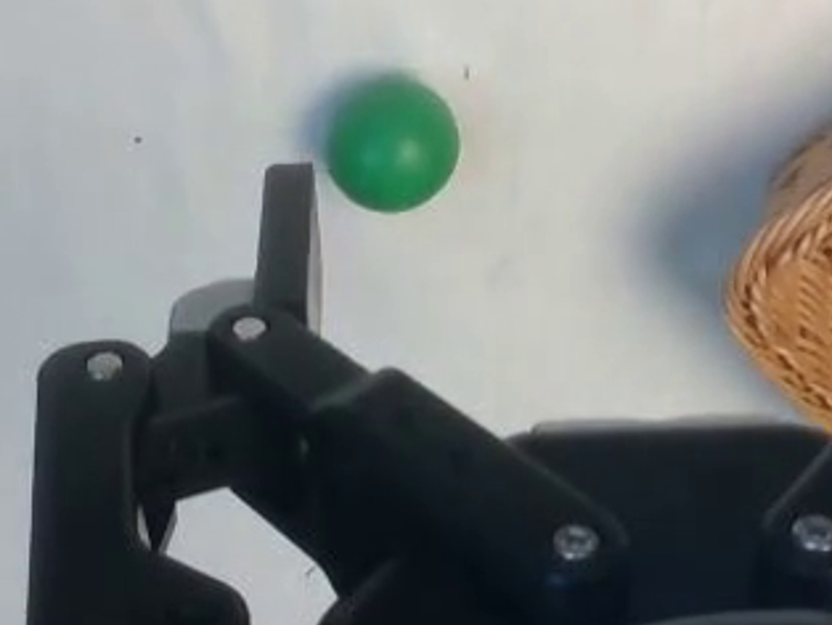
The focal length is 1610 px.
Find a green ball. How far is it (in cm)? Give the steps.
Pixel: (390, 139)
Edge pixels: (339, 188), (435, 93)
Span in pixels = √((435 - 339)² + (188 - 93)²) = 135 px
True span ≈ 4.3 cm
Depth = focal length × true span / span in pixels = 1610 × 4.3 / 135 = 51.3 cm
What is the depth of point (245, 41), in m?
0.522
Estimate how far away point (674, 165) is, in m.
0.565
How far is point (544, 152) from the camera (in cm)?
55.8
